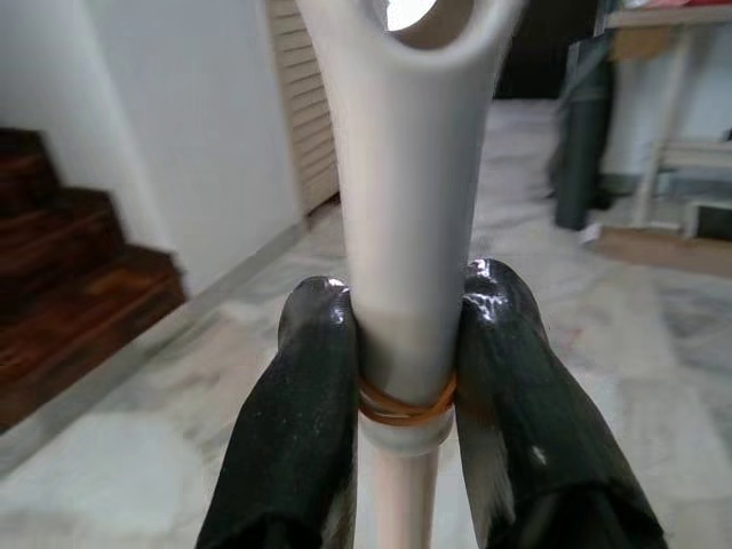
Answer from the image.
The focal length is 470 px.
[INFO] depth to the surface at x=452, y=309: 8.1 centimetres
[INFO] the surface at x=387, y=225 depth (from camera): 6.9 centimetres
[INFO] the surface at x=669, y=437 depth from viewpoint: 93.8 centimetres
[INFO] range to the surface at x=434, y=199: 6.7 centimetres
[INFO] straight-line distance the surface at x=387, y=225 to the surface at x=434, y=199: 0.8 centimetres
